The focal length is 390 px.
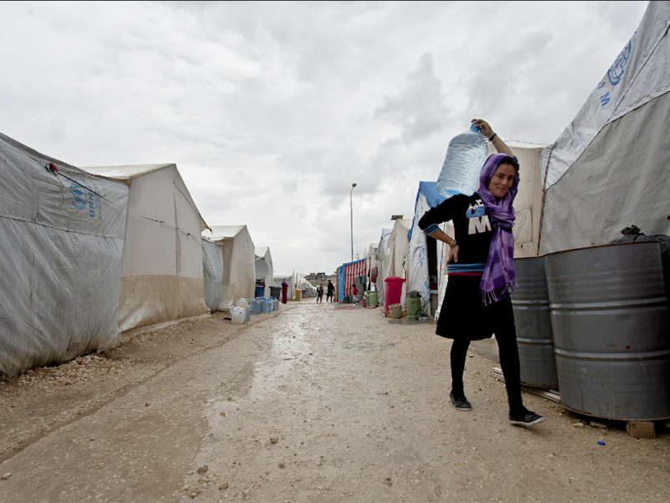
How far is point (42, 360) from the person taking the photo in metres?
3.92

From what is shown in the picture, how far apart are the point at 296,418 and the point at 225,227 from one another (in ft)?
44.2

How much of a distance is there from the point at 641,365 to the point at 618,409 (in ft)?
0.93

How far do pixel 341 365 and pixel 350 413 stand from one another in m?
1.69

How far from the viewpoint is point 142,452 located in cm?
218

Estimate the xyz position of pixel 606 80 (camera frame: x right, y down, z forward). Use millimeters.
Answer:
(2677, -1684, 3757)

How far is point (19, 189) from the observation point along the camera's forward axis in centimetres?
384

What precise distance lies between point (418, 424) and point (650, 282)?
1.59 meters

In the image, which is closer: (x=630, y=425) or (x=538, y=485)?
(x=538, y=485)

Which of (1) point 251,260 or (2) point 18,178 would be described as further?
(1) point 251,260

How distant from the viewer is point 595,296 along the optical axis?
2.23m

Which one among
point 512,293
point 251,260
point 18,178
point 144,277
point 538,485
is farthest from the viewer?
point 251,260

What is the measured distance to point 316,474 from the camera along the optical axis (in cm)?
187

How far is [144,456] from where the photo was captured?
83.7 inches

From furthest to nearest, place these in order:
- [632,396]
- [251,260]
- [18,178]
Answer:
1. [251,260]
2. [18,178]
3. [632,396]

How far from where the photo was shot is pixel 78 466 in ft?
6.68

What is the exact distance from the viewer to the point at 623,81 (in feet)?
11.4

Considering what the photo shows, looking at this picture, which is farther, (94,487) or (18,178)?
(18,178)

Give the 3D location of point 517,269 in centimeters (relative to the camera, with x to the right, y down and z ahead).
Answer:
(143, 14, 301)

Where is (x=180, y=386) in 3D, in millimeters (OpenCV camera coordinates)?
(-1431, 1257, 3625)

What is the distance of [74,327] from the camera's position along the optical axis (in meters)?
4.39

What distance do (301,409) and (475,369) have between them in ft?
6.64

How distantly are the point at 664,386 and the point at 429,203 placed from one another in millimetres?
7547
